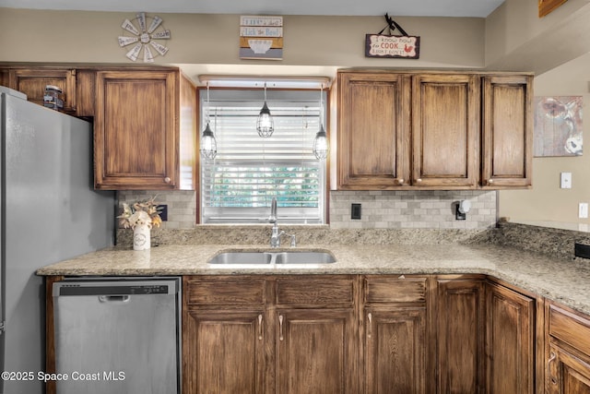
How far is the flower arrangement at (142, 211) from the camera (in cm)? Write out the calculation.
Endpoints: (116, 217), (161, 217)
Real size ~ 31.5 cm
Size in pixels = 161 - 116 = 45 px
Focal length ~ 320 px
Depth = focal length * real size / size in pixels = 320 * 31.5 / 45 = 224.0 cm
